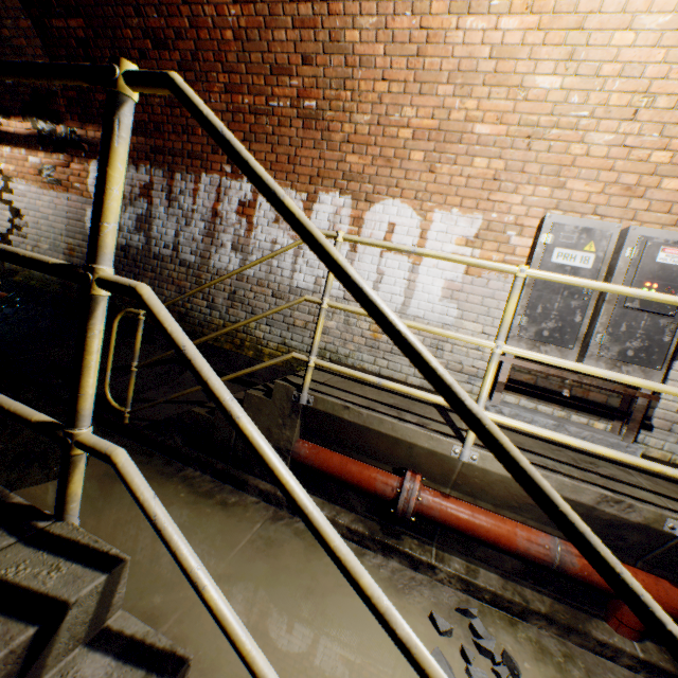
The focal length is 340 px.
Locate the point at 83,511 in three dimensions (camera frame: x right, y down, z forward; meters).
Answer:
(-1.72, 1.16, 2.28)

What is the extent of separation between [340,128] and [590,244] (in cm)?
270

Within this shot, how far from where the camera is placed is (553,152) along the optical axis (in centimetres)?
308

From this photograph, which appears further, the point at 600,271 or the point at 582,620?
the point at 600,271

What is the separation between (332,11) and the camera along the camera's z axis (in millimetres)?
3098

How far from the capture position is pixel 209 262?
4539 mm

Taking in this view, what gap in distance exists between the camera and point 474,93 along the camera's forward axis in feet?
10.1

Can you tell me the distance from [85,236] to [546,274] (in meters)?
6.15

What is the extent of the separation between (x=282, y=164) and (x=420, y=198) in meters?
1.69

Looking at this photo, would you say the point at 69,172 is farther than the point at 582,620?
Yes

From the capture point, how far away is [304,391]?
105 inches

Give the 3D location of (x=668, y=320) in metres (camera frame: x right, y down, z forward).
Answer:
(2.73, -0.15, 2.81)

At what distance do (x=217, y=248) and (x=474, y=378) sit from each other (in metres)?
3.55

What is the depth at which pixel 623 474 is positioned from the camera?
253 centimetres

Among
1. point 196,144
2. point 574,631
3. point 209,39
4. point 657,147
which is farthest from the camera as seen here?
point 196,144

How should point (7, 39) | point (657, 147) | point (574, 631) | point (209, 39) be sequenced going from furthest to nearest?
point (7, 39), point (209, 39), point (657, 147), point (574, 631)

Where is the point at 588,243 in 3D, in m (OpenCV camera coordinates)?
(2.17, -0.83, 2.94)

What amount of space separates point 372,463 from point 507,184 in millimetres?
2912

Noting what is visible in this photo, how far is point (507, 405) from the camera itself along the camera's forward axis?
11.0 ft

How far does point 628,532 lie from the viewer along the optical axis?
2.15 meters

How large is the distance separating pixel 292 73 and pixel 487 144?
2.15 m

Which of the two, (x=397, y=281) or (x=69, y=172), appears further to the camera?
(x=69, y=172)

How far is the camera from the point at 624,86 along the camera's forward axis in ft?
8.89
